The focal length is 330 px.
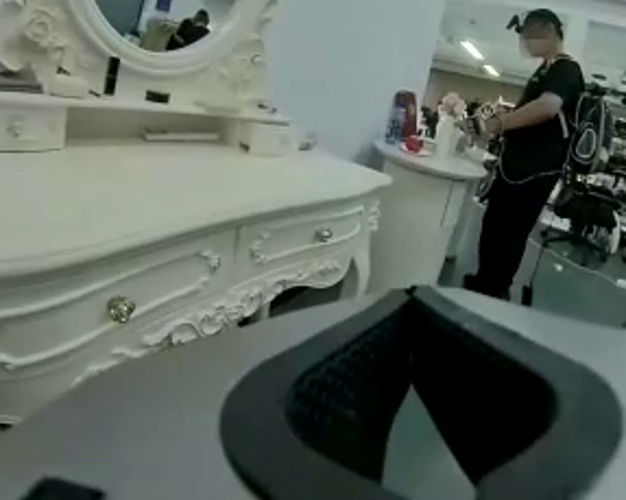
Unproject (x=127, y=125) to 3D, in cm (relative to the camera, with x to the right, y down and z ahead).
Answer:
(-38.9, -22.3, 62.9)

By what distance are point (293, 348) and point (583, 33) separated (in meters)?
3.888

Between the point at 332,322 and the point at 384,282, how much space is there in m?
1.486

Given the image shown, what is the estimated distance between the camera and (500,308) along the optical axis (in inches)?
3.62

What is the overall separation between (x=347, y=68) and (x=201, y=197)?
0.921 metres

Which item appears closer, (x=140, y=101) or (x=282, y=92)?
(x=140, y=101)

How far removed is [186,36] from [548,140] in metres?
1.440

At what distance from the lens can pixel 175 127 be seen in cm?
71.5

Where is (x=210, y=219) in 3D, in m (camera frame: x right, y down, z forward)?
(-0.143, -0.038, 0.473)

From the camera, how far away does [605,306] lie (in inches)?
69.96

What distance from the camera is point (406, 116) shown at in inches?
59.01

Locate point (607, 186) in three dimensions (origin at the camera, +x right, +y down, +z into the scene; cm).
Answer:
(280.2, -39.9, 237.6)

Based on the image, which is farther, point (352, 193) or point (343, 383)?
point (352, 193)

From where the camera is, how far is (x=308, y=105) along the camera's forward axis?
107.6cm

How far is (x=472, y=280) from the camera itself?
1817mm

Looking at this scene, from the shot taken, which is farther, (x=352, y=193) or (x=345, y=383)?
(x=352, y=193)

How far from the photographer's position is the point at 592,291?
76.37 inches

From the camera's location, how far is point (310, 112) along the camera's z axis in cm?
110.3

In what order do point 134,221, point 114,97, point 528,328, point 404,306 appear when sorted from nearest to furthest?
point 528,328 < point 404,306 < point 134,221 < point 114,97

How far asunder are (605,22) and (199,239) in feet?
12.837

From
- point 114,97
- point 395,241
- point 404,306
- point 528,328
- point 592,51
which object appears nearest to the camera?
point 528,328

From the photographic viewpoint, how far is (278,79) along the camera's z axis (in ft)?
3.014

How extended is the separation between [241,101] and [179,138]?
0.221 meters
